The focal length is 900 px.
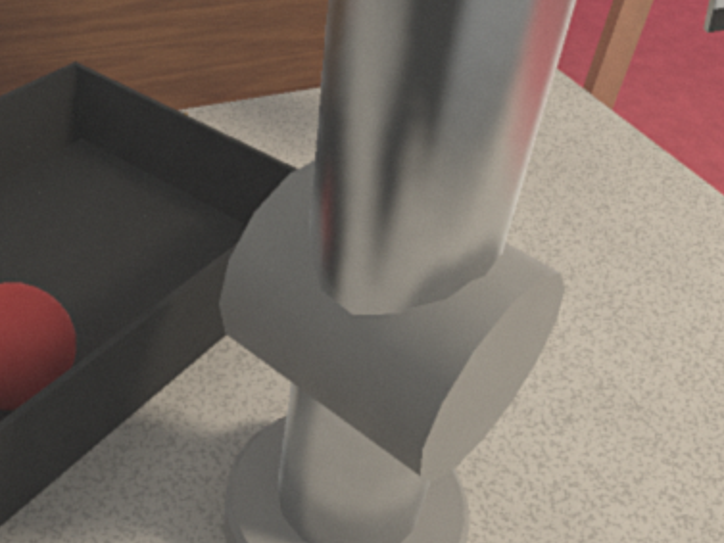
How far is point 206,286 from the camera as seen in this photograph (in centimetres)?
58.4

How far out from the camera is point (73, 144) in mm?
791

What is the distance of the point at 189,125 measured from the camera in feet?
2.351

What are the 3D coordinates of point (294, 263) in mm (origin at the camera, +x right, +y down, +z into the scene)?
(-29, -3, 381)

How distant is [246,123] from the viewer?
0.863 meters

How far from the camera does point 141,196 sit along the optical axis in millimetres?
747

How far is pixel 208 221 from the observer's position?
73.4 centimetres

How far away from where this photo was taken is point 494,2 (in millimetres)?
273

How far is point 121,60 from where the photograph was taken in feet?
3.793

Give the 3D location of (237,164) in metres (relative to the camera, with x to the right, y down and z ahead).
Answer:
(-0.100, -0.085, 0.709)

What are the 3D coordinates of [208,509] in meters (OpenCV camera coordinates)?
(-0.093, 0.143, 0.528)

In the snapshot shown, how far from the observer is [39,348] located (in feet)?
1.706
